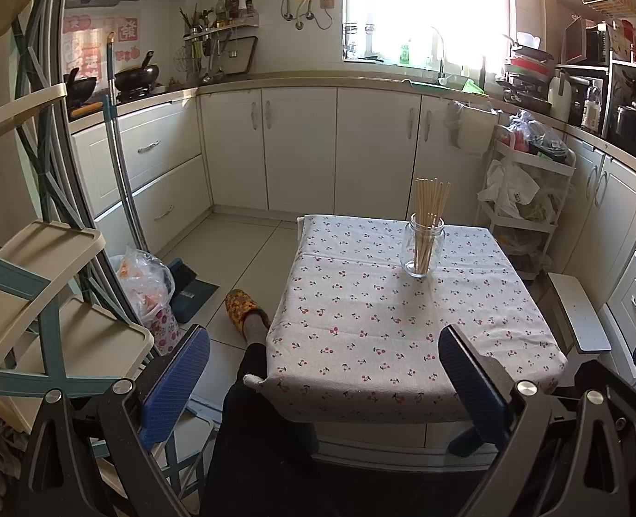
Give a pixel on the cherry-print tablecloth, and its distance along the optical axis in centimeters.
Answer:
[371, 335], 44.4 centimeters

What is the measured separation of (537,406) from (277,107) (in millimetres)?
1394

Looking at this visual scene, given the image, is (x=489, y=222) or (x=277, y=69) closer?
(x=489, y=222)

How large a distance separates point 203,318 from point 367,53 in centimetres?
172.5

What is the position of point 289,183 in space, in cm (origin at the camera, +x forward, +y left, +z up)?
(143.1, 15.0, 38.6)

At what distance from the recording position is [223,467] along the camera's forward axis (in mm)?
285

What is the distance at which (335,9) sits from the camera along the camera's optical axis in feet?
4.043

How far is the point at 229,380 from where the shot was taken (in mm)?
818

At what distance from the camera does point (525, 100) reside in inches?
34.75

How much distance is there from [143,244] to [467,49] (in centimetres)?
200.3

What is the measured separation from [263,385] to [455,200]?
4.015 ft

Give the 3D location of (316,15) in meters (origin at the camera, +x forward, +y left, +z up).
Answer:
(1.272, 0.014, 1.474)

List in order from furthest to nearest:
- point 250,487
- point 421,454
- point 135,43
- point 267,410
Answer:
point 135,43 > point 421,454 > point 267,410 > point 250,487

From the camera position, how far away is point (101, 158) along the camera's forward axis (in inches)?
30.85

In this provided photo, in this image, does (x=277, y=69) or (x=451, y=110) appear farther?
(x=277, y=69)

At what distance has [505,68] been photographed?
105.6 centimetres

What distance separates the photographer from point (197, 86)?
1471 millimetres

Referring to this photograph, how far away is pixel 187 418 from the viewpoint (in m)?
0.690
